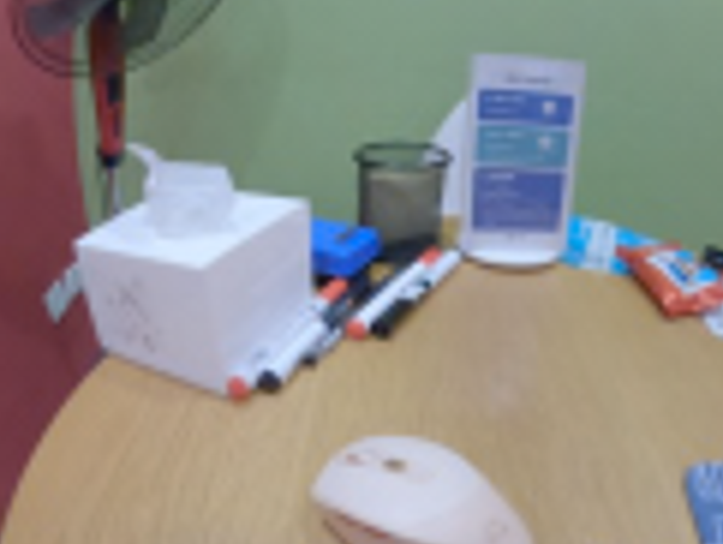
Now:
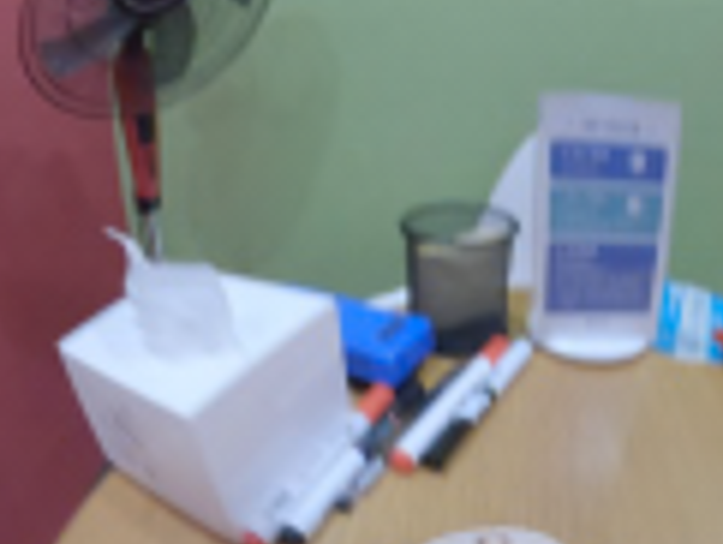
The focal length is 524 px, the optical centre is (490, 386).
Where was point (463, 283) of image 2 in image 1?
[405, 204]
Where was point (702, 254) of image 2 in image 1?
[624, 211]
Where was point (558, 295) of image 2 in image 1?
[482, 214]
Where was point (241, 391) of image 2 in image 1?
[239, 258]
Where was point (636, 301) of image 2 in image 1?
[547, 221]
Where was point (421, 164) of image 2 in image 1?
[362, 125]
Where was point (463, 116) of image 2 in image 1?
[402, 81]
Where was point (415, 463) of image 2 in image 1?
[367, 330]
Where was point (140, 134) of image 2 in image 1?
[109, 94]
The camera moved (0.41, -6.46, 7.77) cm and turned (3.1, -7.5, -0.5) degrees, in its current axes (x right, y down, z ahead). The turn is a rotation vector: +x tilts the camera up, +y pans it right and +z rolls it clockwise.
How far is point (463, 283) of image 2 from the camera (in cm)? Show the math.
Same point in image 1: (405, 204)
Lens distortion: too large to triangulate
Estimated depth ≈ 37.8 cm
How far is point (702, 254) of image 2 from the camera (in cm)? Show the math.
Same point in image 1: (624, 211)
Lens distortion: too large to triangulate
Estimated depth ≈ 119.7 cm
